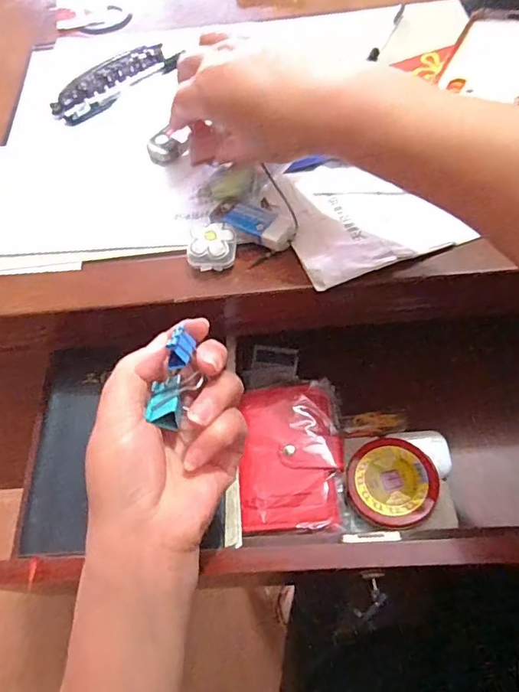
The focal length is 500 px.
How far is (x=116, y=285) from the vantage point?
14.30 inches

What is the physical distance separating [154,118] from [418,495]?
395 mm

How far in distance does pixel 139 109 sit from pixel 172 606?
0.406m

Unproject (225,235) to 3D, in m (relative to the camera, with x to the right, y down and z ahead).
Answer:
(-0.024, -0.078, 0.352)

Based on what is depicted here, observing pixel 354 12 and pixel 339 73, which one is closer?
pixel 339 73

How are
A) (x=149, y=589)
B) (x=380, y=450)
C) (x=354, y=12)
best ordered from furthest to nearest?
(x=354, y=12) > (x=380, y=450) > (x=149, y=589)

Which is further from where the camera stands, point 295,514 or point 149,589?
point 295,514

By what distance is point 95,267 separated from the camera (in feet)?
1.224

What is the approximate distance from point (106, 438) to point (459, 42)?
47.4cm

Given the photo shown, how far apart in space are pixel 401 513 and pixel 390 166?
0.266 m

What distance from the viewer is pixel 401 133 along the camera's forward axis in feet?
0.857

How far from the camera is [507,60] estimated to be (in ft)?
1.433

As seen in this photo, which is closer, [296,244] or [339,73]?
[339,73]

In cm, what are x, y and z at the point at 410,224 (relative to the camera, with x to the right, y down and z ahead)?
(10.7, -8.6, 35.3)

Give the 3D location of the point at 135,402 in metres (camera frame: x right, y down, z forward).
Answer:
(-0.067, 0.030, 0.270)

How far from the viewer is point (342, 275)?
0.338 metres

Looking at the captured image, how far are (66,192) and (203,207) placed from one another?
12.2 cm

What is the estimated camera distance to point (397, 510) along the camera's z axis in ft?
1.310

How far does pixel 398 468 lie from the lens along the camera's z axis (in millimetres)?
415

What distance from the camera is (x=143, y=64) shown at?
48.7 cm

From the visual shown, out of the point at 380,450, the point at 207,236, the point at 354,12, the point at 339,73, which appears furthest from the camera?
the point at 354,12

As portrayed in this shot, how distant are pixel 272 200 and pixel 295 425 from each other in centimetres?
17.8

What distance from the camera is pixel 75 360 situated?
42.3 cm
